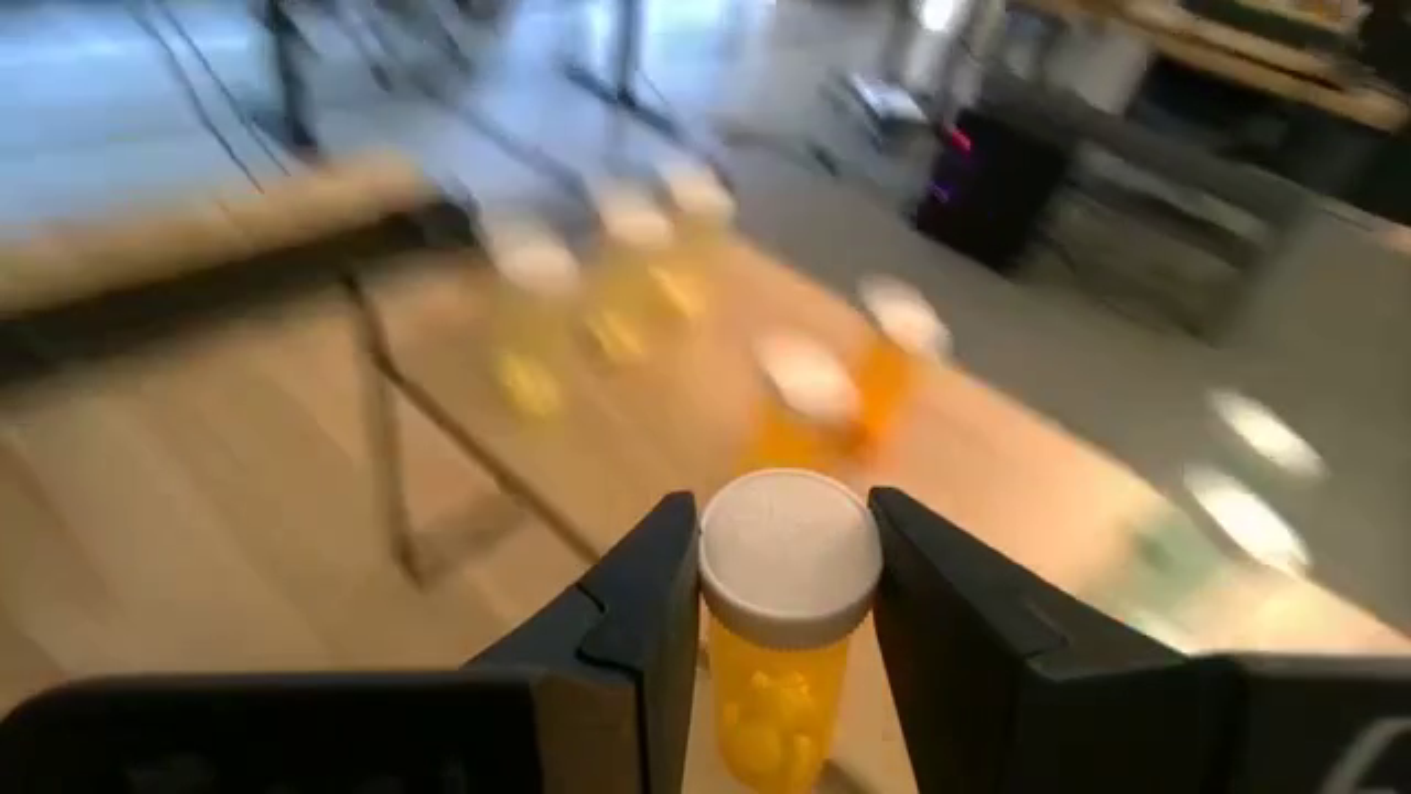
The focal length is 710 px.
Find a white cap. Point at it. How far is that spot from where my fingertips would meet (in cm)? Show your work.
Where the fingertips would meet: at (788, 518), depth ≈ 10.9 cm
White cap: at (790, 543), depth ≈ 9.6 cm
Forward = object depth - fingertip depth = 9.6 - 10.9 = -1.3 cm
Right of the fingertips ≈ -0.1 cm
Down from the fingertips ≈ 0.1 cm
Straight-line distance = √(forward² + right² + down²) = √((-1.3)² + (-0.1)² + 0.1²) = 1.3 cm
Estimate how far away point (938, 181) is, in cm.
265.3
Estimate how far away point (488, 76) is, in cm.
312.2
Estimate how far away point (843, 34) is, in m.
4.714
